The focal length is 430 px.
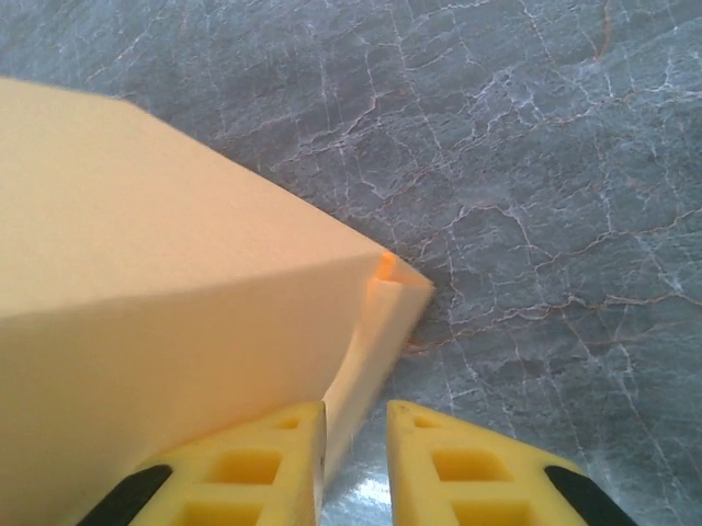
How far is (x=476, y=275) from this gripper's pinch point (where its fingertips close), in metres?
0.070

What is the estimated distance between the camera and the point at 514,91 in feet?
0.471

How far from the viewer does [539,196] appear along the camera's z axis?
5.35 inches

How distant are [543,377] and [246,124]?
6.40 inches

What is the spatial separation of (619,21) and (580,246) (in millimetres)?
71

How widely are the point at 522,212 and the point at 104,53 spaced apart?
0.269m

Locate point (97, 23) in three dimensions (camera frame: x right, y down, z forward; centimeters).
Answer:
(-16.5, -15.1, 27.2)

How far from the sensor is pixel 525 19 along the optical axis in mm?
145

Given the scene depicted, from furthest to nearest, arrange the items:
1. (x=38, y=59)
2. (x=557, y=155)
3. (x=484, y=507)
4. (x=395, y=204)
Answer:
(x=38, y=59)
(x=395, y=204)
(x=557, y=155)
(x=484, y=507)

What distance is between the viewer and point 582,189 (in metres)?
0.130

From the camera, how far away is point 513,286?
0.447 feet

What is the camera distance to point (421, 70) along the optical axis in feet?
0.527

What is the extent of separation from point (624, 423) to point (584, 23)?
0.123 meters

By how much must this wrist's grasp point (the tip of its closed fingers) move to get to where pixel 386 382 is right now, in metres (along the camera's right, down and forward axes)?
(0.011, 0.009, 0.059)

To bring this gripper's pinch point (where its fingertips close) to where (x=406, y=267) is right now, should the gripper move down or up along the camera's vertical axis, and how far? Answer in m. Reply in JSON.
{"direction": "up", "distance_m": 0.032}

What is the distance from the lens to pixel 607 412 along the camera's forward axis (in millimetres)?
121

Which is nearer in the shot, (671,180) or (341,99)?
(671,180)

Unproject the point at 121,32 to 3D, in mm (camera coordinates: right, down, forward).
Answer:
(-142, -138, 258)

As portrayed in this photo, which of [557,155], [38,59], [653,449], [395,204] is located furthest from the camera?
[38,59]

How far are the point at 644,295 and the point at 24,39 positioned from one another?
418mm

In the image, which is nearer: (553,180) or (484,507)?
(484,507)

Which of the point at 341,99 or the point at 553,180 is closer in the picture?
the point at 553,180

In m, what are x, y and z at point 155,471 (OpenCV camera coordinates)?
(-0.029, 0.031, 0.062)

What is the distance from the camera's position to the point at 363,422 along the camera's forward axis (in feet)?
0.505

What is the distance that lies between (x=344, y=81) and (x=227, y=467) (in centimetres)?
15.2

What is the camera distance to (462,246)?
146mm

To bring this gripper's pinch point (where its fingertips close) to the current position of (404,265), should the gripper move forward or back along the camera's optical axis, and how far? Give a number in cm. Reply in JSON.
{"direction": "forward", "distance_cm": 5.6}
